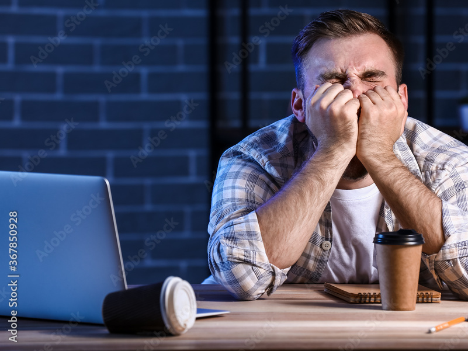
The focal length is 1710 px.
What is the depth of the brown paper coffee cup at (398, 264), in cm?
315.8
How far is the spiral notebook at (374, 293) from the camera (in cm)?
325.1
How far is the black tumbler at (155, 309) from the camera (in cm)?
301.9
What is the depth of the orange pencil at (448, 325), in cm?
305.0
